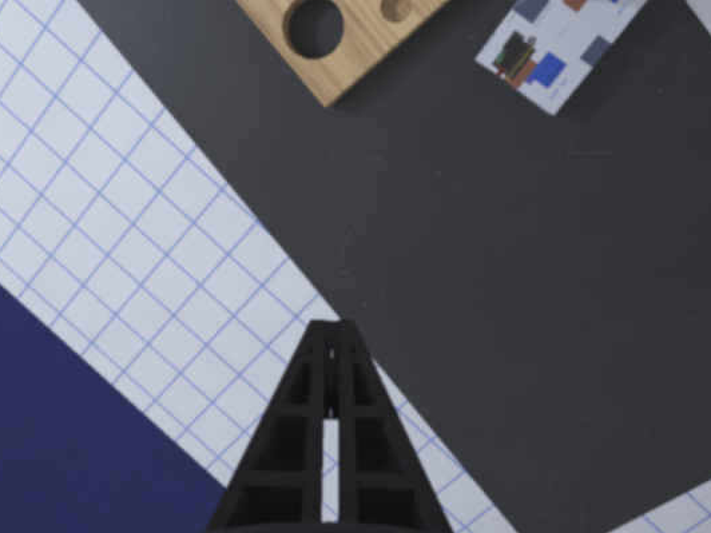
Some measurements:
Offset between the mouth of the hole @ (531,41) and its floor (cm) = 0.3 centimetres
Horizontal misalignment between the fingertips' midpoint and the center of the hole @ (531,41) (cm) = 11.1 centimetres
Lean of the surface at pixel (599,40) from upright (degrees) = 90°
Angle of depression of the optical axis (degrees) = 72°
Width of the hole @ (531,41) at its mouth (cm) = 0.5 centimetres
